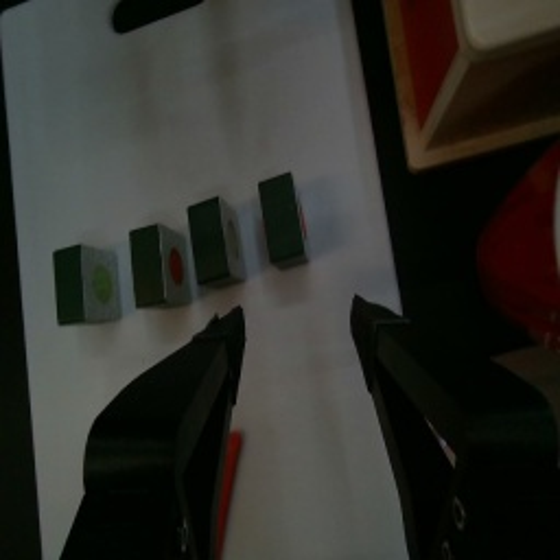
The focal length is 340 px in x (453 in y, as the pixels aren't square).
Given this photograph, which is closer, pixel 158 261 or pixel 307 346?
pixel 158 261

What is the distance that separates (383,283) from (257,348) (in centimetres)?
8.7

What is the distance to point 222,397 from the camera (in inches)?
4.62

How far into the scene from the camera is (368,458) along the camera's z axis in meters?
0.21

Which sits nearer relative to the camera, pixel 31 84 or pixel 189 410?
pixel 189 410

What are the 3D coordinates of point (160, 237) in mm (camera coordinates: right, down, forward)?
(-71, -19, 201)

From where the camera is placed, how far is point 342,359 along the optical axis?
0.713ft

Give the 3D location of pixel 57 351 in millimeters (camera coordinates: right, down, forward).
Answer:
(-162, 38, 245)

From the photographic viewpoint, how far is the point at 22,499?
0.24 m

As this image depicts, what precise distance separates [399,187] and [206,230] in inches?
4.81

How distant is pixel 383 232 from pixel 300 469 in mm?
125

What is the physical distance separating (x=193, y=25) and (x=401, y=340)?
229 millimetres

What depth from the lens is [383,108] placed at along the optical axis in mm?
221

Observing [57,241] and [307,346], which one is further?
[57,241]

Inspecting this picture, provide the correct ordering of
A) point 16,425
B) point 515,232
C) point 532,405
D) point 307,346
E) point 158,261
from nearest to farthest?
point 532,405
point 515,232
point 158,261
point 307,346
point 16,425

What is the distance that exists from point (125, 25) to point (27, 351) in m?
0.19

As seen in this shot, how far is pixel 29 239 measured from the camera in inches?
9.92

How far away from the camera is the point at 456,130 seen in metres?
0.19

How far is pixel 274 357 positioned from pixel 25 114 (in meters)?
0.23

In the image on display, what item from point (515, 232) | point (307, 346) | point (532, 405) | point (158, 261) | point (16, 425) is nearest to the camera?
point (532, 405)

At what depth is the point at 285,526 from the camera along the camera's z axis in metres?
0.22

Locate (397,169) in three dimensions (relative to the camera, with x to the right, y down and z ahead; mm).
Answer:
(74, -54, 219)

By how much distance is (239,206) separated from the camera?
23.1 centimetres
